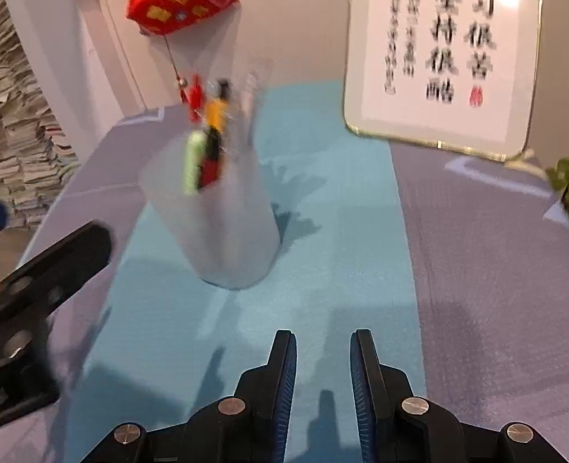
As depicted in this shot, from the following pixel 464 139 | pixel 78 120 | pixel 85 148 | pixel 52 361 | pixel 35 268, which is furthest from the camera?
pixel 85 148

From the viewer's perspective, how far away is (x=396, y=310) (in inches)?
8.45

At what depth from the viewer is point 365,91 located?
0.328 m

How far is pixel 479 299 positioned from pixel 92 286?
322mm

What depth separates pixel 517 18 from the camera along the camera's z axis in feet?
0.736

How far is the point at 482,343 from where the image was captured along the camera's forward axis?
0.602 feet

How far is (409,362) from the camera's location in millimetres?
188

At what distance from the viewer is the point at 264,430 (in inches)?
2.79

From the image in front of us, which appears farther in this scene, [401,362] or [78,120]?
[78,120]

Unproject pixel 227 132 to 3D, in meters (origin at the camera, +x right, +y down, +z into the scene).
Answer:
(-0.032, -0.055, 0.189)

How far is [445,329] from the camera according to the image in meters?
0.197

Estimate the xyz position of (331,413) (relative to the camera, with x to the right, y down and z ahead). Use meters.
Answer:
(0.025, 0.104, 0.179)

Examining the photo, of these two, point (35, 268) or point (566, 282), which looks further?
point (566, 282)

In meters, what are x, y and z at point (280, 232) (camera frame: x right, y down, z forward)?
(-0.003, 0.001, 0.282)

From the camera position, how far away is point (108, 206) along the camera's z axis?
361 millimetres

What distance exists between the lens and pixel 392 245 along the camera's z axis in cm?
25.0

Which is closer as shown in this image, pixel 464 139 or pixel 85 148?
pixel 464 139

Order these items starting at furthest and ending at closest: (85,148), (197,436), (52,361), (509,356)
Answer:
(85,148) > (52,361) > (509,356) > (197,436)

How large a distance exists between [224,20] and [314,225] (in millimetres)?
527

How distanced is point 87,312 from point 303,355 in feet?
0.642

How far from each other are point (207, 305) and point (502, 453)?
8.71 inches

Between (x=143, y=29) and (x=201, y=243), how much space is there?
1.729ft
